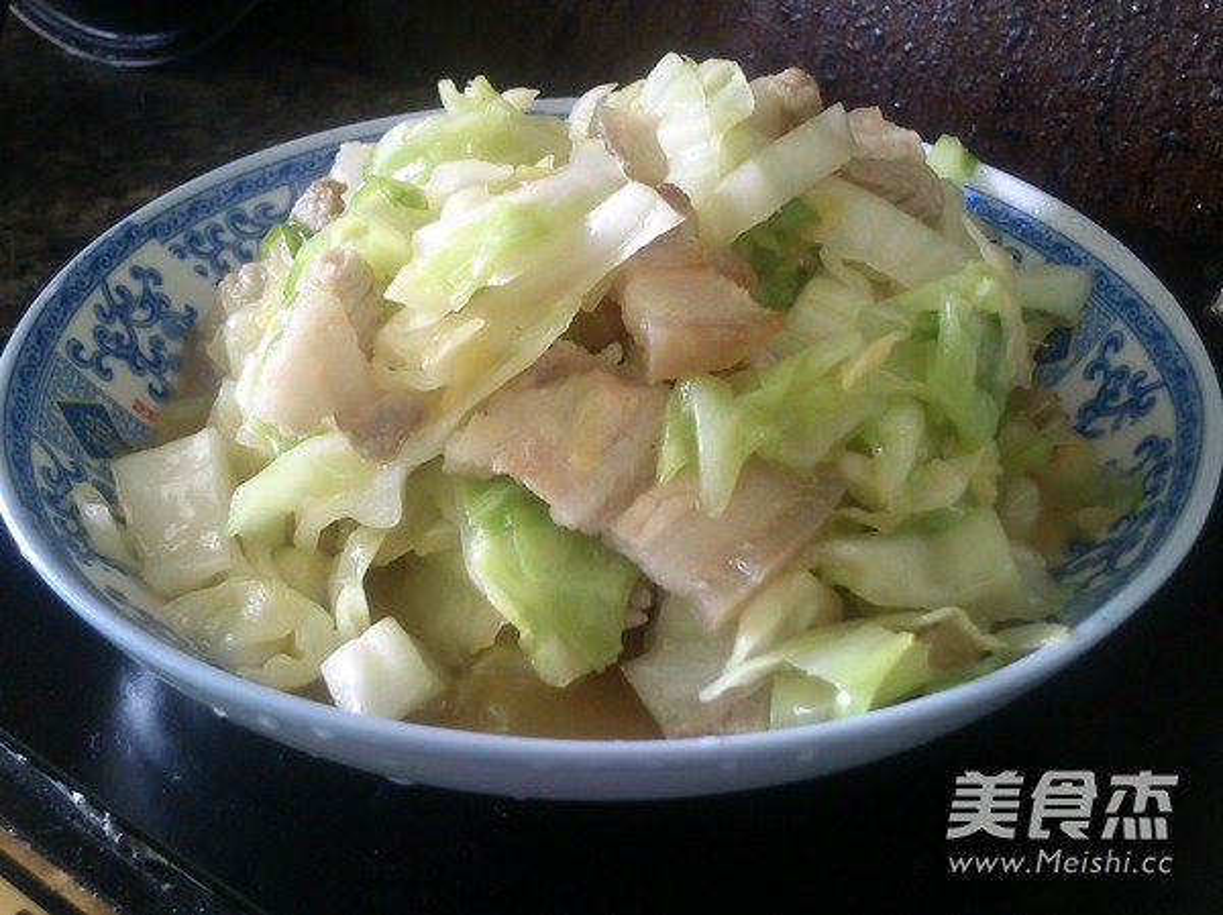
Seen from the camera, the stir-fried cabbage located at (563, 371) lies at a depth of 329 mm.
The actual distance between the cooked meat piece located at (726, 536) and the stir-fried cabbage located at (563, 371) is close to 40 mm.
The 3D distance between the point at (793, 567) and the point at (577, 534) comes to 36 mm.
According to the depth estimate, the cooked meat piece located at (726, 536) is 317 mm from the camera.
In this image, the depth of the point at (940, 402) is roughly 333 mm.
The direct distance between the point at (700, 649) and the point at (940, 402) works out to 60 mm.
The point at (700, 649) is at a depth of 320 mm.
